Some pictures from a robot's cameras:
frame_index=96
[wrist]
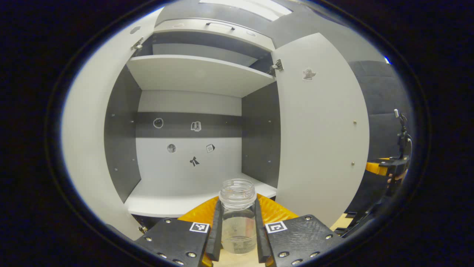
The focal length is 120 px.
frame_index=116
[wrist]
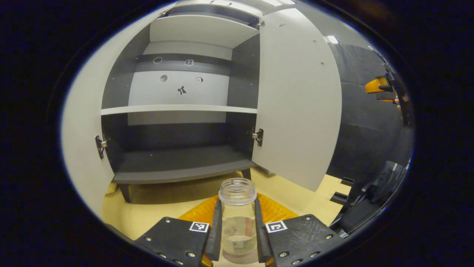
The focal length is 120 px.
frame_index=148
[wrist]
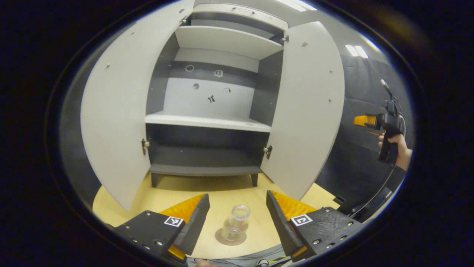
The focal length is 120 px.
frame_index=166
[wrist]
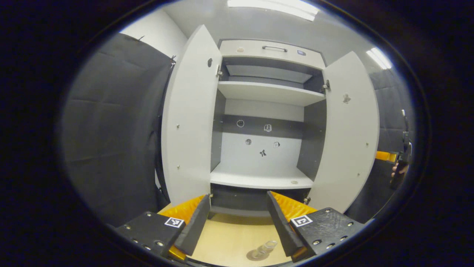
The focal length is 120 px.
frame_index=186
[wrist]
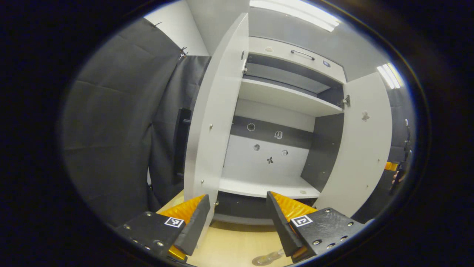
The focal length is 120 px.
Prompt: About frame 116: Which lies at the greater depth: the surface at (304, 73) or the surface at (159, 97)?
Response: The surface at (159, 97)

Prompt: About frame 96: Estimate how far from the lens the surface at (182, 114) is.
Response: 481 mm

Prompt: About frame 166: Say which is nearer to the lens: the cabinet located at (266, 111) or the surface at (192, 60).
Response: The surface at (192, 60)

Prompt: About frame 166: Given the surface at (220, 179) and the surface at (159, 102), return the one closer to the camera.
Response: The surface at (220, 179)

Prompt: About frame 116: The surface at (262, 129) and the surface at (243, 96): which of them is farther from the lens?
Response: The surface at (243, 96)

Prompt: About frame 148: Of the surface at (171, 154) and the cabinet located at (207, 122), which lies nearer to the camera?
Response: The cabinet located at (207, 122)

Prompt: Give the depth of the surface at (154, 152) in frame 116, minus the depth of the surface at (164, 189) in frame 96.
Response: 68 mm

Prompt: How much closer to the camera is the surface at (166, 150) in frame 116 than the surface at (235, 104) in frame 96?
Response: 160 mm

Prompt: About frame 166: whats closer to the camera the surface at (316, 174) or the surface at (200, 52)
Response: The surface at (200, 52)

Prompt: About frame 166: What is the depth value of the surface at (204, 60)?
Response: 288 mm

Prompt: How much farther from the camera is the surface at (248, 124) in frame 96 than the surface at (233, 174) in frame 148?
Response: 100 mm

